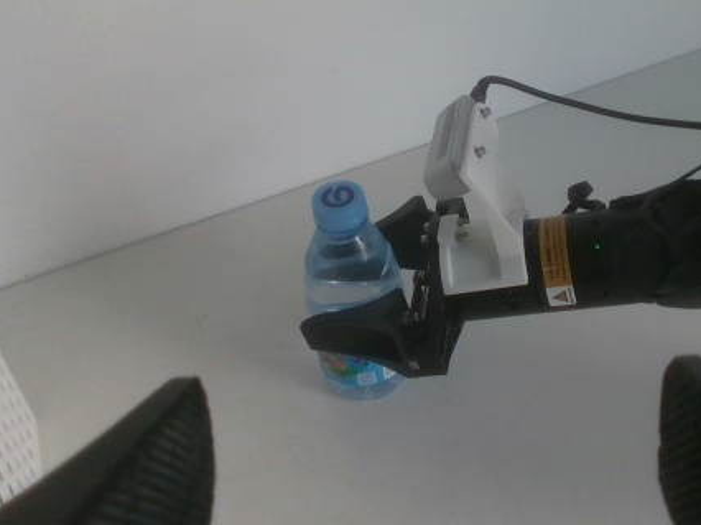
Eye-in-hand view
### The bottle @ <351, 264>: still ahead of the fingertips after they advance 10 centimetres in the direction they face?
yes

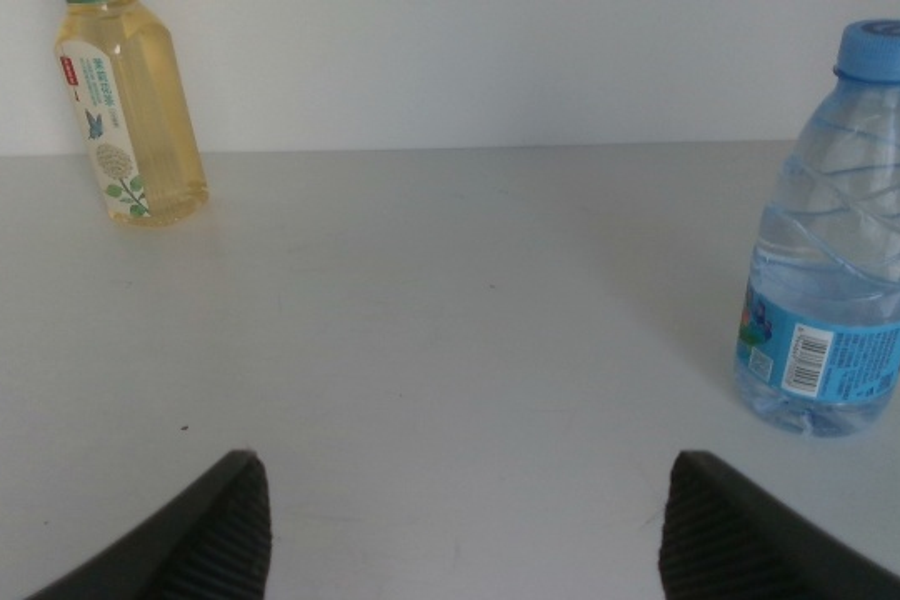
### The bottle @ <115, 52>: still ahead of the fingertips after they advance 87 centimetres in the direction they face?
no

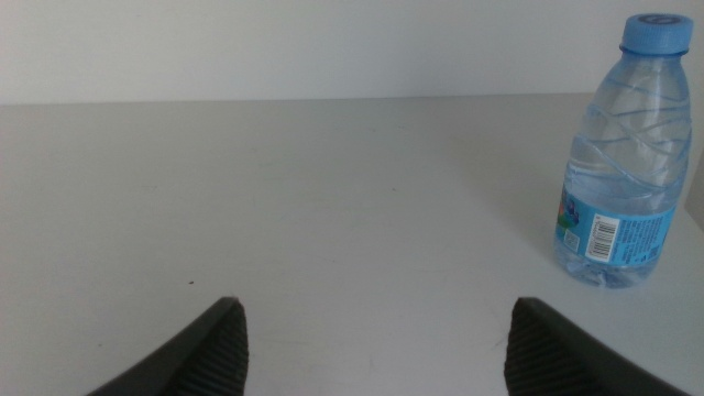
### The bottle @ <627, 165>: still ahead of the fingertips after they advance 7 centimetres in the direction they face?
yes

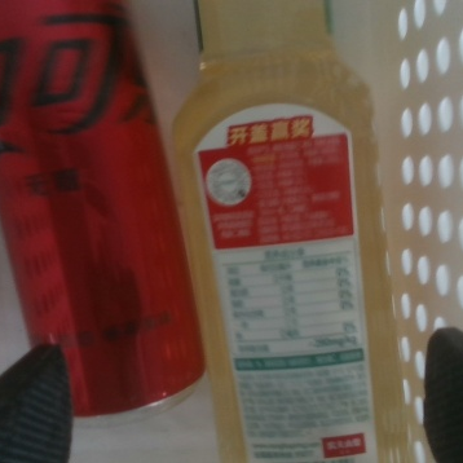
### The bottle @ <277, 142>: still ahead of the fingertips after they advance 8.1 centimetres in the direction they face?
no

